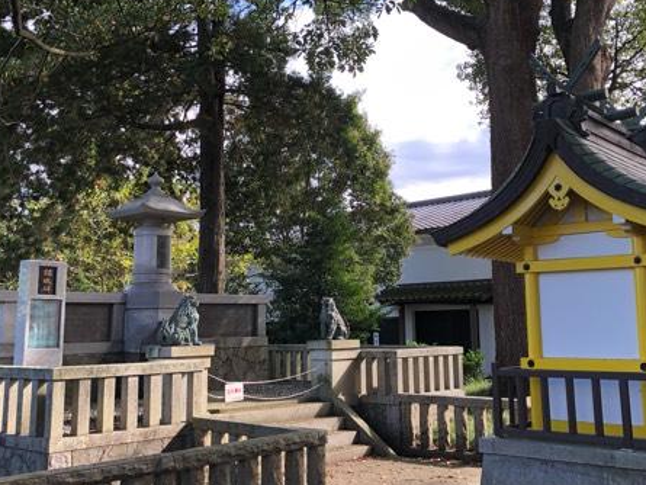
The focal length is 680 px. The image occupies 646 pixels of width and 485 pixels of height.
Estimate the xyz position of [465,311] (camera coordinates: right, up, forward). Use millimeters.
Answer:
(5026, -2426, 23722)

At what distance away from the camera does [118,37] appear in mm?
13326

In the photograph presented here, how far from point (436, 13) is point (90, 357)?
354 inches

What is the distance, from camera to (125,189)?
2154 cm

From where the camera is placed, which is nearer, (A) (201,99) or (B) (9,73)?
(B) (9,73)

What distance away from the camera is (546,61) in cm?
1893

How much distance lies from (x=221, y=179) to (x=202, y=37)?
11.2 ft

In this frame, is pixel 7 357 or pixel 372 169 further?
pixel 372 169

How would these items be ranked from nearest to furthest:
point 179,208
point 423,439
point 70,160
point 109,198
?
point 423,439 < point 179,208 < point 70,160 < point 109,198

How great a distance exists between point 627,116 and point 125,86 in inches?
445

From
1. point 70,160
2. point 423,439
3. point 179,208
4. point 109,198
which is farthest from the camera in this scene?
point 109,198

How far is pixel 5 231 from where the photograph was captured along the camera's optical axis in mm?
19357

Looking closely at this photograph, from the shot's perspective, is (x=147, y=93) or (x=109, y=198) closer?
(x=147, y=93)

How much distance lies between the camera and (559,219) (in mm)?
6546

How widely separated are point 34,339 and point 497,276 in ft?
24.2

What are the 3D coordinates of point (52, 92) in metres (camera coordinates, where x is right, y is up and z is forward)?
(-5.54, 3.10, 14.05)

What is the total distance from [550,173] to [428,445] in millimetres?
5673

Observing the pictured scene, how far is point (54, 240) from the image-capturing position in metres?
18.0

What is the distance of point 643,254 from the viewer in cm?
595

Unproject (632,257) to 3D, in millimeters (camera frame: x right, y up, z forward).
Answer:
(2799, -139, 5991)

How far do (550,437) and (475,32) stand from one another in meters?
8.20

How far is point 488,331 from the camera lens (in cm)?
2321

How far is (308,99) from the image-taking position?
16040 mm
